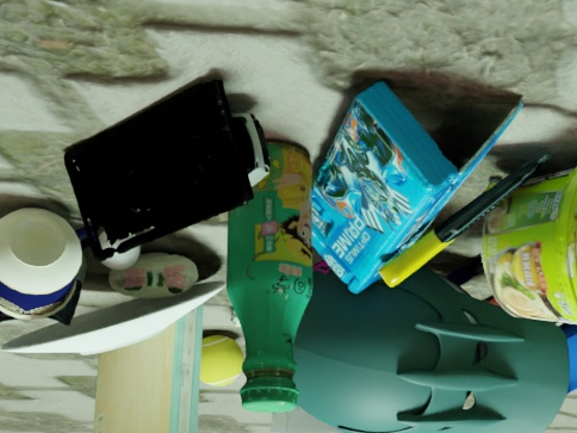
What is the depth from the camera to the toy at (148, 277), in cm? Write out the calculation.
Opposite edges: (108, 278), (198, 271)
Real size parallel to the image plane ≈ 9.0 cm
Apparent size = √((198 - 108)² + (278 - 271)²) = 90 px
Focal length ≈ 1090 px
Distance from the camera = focal length × real size / apparent size = 1090 × 9.0 / 90 = 109.0 cm
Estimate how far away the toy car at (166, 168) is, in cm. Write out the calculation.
Opposite edges: (77, 200), (261, 126)
Real size parallel to the image plane ≈ 15.2 cm
Apparent size = √((261 - 77)² + (200 - 126)²) = 198 px
Distance from the camera = focal length × real size / apparent size = 1090 × 15.2 / 198 = 83.7 cm
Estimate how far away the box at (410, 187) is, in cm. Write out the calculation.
Opposite edges: (499, 103), (349, 291)
Real size parallel to the image plane ≈ 19.6 cm
Apparent size = √((499 - 349)² + (291 - 103)²) = 241 px
Distance from the camera = focal length × real size / apparent size = 1090 × 19.6 / 241 = 88.6 cm
